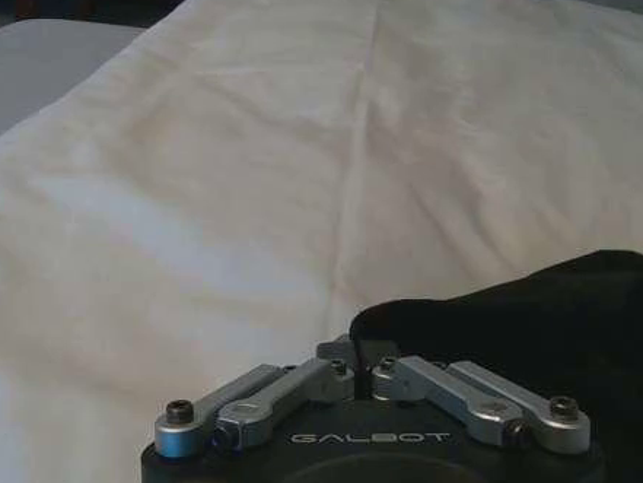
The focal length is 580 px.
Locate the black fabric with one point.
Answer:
(640, 372)

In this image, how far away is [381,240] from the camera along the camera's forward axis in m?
0.346

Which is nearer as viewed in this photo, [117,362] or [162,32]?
[117,362]

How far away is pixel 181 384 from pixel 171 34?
60.0 centimetres

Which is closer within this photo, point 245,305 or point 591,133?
point 245,305

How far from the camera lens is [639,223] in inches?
16.52

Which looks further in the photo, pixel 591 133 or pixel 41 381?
pixel 591 133

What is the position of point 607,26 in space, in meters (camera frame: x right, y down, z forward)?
(0.515, -0.386, 1.013)

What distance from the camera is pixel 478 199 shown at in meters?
0.428

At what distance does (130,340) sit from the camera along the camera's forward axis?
27.3 cm

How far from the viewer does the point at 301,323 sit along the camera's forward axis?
0.938 feet

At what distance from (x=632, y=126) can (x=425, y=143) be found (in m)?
0.252

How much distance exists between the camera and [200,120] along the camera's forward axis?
19.36 inches

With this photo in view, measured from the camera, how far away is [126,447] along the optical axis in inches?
8.86

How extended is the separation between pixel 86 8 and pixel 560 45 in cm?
235.1

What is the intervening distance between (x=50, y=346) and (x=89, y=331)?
1.8cm

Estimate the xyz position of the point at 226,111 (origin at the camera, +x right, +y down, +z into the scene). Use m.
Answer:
(-0.085, -0.117, 0.514)

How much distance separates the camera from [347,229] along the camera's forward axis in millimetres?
348
